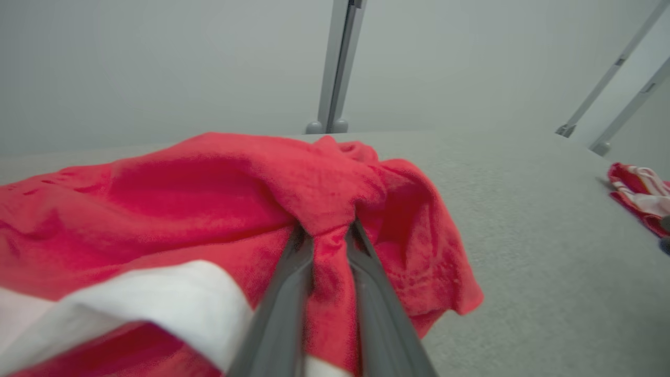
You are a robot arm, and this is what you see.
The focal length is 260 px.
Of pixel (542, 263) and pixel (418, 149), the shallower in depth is pixel (542, 263).
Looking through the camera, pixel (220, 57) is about 440 mm away.
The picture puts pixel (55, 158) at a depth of 222 mm.
